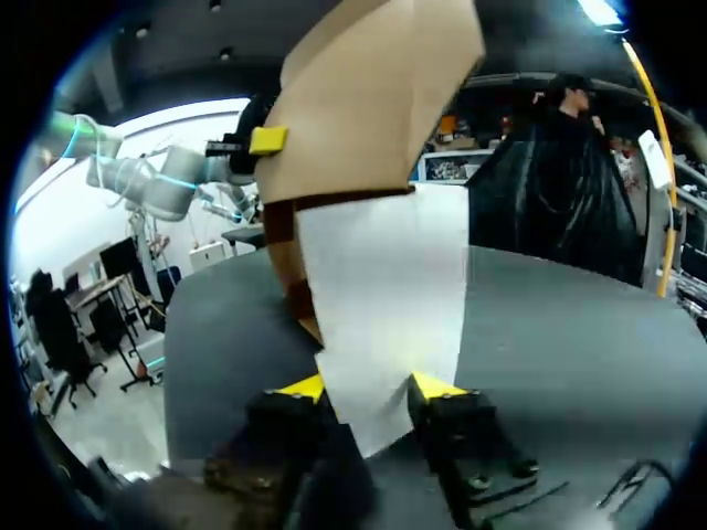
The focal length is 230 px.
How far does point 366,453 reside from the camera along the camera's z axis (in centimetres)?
10.8

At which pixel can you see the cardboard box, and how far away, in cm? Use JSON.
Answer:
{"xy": [370, 105], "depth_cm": 8.2}

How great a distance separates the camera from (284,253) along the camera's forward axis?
25.4 centimetres

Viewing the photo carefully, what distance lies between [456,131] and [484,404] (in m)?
2.944

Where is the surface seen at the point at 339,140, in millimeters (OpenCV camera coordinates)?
(-15, -72, 101)

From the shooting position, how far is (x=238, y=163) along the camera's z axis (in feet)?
0.729

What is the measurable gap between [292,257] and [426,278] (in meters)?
0.200

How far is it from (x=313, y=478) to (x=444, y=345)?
0.358ft

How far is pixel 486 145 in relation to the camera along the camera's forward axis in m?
1.952

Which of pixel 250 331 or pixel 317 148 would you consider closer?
pixel 317 148

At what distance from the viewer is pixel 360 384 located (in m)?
0.091

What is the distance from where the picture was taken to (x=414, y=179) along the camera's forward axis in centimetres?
286.0

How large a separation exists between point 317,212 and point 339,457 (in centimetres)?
13.3

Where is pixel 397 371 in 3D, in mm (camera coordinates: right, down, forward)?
(13, 41, 101)

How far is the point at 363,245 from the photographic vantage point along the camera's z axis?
0.075 meters

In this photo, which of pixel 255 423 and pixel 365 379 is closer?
pixel 255 423

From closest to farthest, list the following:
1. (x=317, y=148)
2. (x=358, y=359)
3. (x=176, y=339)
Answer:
(x=358, y=359) → (x=317, y=148) → (x=176, y=339)

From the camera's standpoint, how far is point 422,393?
86 millimetres

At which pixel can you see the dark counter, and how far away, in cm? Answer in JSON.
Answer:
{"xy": [563, 332], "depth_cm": 18.6}
